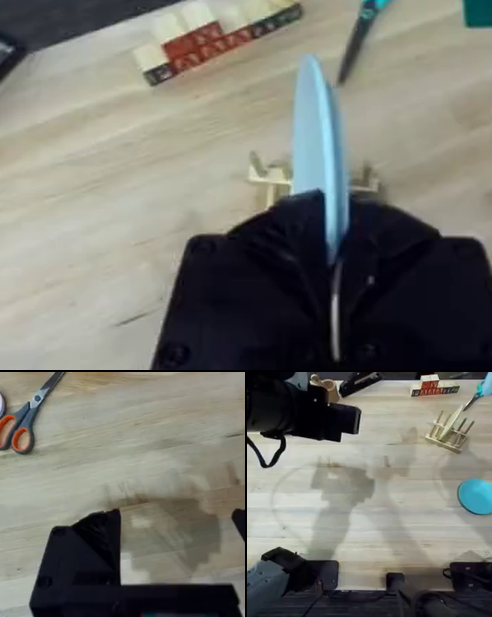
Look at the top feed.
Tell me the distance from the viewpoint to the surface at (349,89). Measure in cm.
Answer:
The camera is 54.4 centimetres from the surface at (349,89).
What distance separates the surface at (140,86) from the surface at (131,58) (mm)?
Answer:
Somewhere around 36 millimetres.
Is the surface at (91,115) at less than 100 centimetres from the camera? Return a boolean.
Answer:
true
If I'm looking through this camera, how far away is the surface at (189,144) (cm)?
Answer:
The surface at (189,144) sits about 55.5 centimetres away.
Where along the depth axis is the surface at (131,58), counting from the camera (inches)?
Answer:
About 23.5 inches.
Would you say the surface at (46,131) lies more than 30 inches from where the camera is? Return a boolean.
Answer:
false
